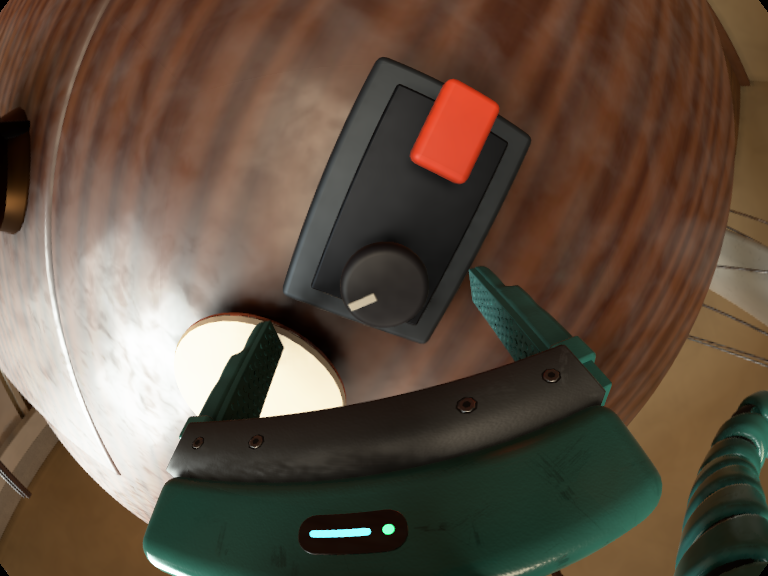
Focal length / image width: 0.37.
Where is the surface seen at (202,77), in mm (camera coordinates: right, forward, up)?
(-123, 127, 142)

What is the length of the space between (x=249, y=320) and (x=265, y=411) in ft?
0.269

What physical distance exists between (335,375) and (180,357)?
0.122m

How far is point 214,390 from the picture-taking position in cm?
10.0

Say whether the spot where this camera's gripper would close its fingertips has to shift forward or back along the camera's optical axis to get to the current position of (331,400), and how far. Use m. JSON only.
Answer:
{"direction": "forward", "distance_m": 0.042}

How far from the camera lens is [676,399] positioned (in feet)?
3.647

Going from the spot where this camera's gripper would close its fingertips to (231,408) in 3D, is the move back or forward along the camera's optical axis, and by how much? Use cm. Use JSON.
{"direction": "back", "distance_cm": 6.0}

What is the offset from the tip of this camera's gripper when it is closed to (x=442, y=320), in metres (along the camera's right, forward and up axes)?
(0.051, 0.057, -0.012)

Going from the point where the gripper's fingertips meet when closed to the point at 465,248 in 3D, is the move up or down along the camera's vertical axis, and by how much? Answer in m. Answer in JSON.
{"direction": "up", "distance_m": 0.035}

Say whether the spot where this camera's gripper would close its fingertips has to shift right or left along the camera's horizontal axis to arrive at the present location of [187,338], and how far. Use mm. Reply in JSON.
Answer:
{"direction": "left", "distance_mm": 132}

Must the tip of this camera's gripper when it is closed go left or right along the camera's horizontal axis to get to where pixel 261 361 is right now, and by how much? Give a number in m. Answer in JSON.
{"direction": "left", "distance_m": 0.052}

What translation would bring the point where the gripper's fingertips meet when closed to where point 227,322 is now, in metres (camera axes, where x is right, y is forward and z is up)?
(-0.094, 0.012, -0.010)

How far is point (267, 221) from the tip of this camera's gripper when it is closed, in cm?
9.1

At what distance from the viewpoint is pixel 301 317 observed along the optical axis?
0.656 ft

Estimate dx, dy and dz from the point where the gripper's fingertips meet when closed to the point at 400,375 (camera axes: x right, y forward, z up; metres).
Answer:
(0.021, 0.075, -0.060)

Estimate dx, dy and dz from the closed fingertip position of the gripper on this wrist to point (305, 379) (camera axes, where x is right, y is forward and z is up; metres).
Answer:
(-0.047, 0.033, -0.051)

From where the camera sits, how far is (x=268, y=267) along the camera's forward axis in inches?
7.23

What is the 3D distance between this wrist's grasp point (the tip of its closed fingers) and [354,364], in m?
0.084

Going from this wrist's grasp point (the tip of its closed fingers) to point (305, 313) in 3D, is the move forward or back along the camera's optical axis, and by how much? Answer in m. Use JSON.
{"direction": "forward", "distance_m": 0.047}
